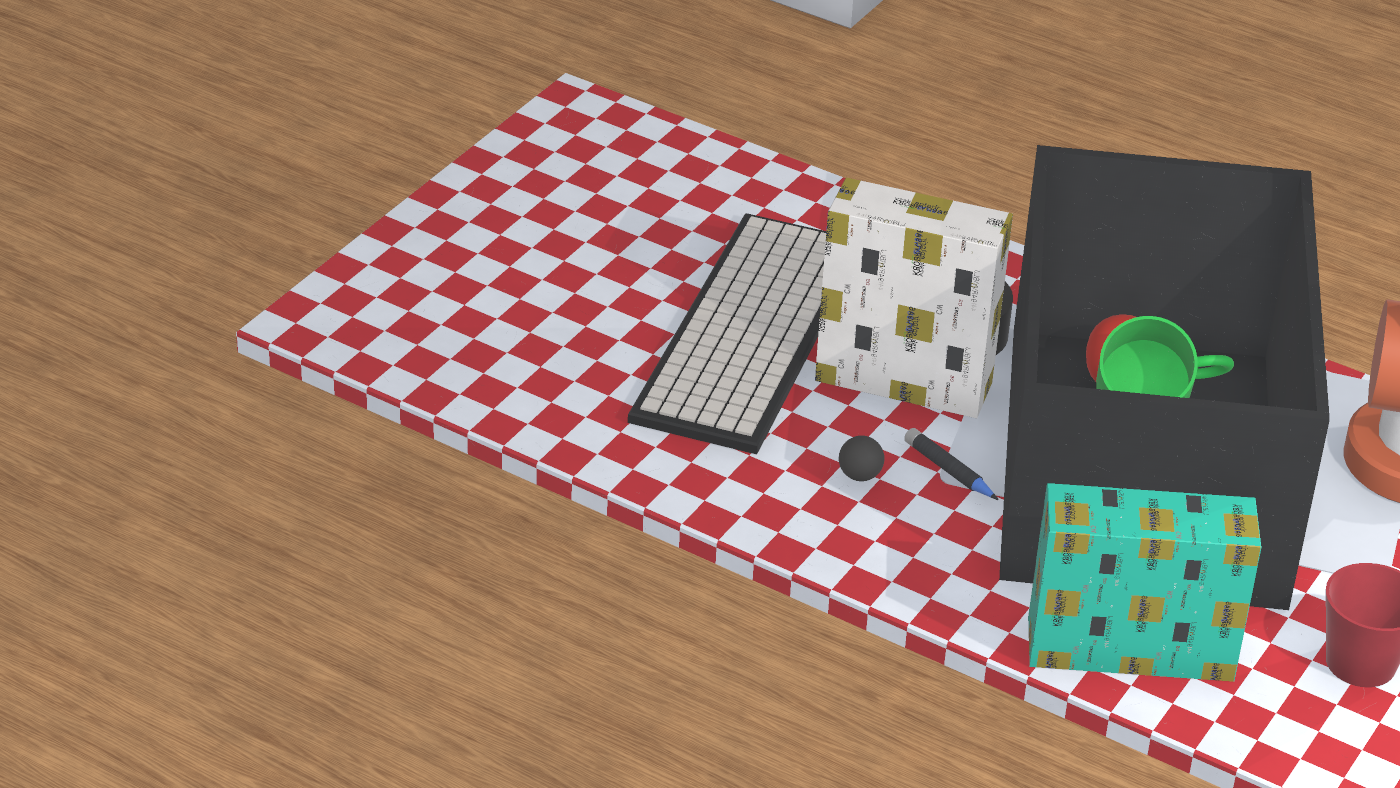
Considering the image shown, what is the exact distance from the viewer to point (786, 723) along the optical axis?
3480mm

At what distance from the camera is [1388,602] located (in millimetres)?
2658

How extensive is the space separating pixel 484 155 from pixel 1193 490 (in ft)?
3.121

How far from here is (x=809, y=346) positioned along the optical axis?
2.974m

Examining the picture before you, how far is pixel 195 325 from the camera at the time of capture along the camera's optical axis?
4.026m

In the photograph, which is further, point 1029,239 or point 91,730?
point 91,730

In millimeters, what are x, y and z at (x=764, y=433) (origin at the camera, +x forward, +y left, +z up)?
(2867, -61, -37)

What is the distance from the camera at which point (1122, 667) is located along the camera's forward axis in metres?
2.637

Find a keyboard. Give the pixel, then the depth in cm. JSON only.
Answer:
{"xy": [740, 339], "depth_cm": 297.6}

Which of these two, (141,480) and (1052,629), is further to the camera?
(141,480)

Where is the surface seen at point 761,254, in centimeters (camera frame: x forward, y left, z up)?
(308.4, -6.3, 14.2)

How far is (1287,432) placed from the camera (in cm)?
259.0

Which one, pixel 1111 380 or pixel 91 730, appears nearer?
pixel 1111 380

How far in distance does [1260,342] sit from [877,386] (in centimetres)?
39.0

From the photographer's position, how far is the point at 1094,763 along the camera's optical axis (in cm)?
344.8

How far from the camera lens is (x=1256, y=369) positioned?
9.791 feet

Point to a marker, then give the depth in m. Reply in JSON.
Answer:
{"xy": [947, 462], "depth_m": 2.837}

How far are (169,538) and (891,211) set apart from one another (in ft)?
4.086

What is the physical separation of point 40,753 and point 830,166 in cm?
153.4
